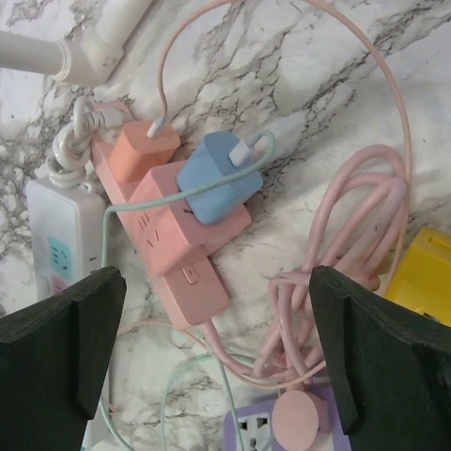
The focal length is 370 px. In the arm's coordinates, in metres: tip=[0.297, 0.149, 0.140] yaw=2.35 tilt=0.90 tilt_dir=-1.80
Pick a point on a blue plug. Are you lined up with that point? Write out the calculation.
Blue plug: pixel (209, 163)
Spot straight below the gripper: (304, 241)
Offset right in the image ≈ -0.048 m
Offset up in the image ≈ 0.046 m
Image right, in the arm's axes = (cos(yaw), sin(yaw)) = (cos(2.35), sin(2.35)) = (-0.703, 0.711)
Image up, in the arm's axes = (-sin(yaw), cos(yaw)) = (-0.711, -0.703)
Move = offset right × image right + offset up × image up = -0.048 × (-0.703, 0.711) + 0.046 × (-0.711, -0.703) = (0.001, -0.066) m
Goal = tip + move = (0.297, 0.149) + (0.001, -0.066) = (0.298, 0.083) m
Distance to move = √(0.001² + (-0.066)²) = 0.066 m
Lined up (within 0.02 m)? 0.066 ≥ 0.02, so no
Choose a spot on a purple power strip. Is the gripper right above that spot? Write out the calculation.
Purple power strip: pixel (263, 408)
Spot straight below the gripper: (304, 241)
Offset right in the image ≈ -0.035 m
Offset up in the image ≈ -0.132 m
Image right, in the arm's axes = (cos(yaw), sin(yaw)) = (cos(2.35), sin(2.35)) = (-0.703, 0.711)
Image up, in the arm's axes = (-sin(yaw), cos(yaw)) = (-0.711, -0.703)
Move = offset right × image right + offset up × image up = -0.035 × (-0.703, 0.711) + (-0.132) × (-0.711, -0.703) = (0.118, 0.068) m
Goal = tip + move = (0.297, 0.149) + (0.118, 0.068) = (0.415, 0.217) m
Distance to move = √(0.118² + 0.068²) = 0.136 m
Lined up (within 0.02 m)? 0.136 ≥ 0.02, so no
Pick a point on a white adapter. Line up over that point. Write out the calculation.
White adapter: pixel (65, 216)
Spot straight below the gripper: (304, 241)
Offset right in the image ≈ -0.199 m
Offset up in the image ≈ 0.007 m
Image right, in the arm's axes = (cos(yaw), sin(yaw)) = (cos(2.35), sin(2.35)) = (-0.703, 0.711)
Image up, in the arm's axes = (-sin(yaw), cos(yaw)) = (-0.711, -0.703)
Move = offset right × image right + offset up × image up = -0.199 × (-0.703, 0.711) + 0.007 × (-0.711, -0.703) = (0.135, -0.146) m
Goal = tip + move = (0.297, 0.149) + (0.135, -0.146) = (0.432, 0.003) m
Distance to move = √(0.135² + (-0.146)²) = 0.199 m
Already lined up (within 0.02 m)? 0.199 ≥ 0.02, so no
